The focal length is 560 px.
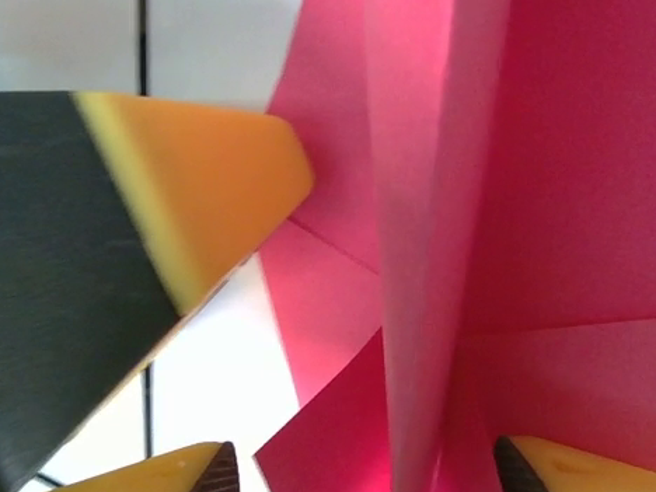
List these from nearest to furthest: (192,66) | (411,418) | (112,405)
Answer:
(411,418) < (192,66) < (112,405)

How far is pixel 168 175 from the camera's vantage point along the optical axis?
84 millimetres

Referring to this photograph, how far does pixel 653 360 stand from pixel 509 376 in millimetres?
24

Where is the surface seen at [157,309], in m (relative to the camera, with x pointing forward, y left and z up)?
(0.081, 0.025, -0.009)

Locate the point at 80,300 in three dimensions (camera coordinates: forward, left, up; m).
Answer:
(0.079, 0.035, -0.008)

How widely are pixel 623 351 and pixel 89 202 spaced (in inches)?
3.41

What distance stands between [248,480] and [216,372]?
0.093ft

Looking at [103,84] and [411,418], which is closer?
[411,418]

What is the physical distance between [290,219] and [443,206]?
4.6 cm

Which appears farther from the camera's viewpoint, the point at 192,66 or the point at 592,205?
the point at 192,66

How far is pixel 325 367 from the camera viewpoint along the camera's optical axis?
122 millimetres

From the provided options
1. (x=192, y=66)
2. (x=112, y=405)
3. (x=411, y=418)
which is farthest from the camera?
(x=112, y=405)

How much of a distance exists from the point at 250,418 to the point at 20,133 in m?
0.08

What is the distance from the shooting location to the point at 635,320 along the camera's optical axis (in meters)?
0.09

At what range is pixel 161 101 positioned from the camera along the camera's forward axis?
0.09m

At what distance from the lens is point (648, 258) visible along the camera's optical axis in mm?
86

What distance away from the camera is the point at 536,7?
0.09m

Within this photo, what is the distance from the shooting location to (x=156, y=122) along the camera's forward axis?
85 millimetres

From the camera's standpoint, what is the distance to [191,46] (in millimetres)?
131

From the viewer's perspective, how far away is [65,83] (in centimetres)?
15.5

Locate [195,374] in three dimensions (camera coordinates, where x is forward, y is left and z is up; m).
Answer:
(0.143, 0.034, -0.033)

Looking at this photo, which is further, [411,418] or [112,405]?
[112,405]
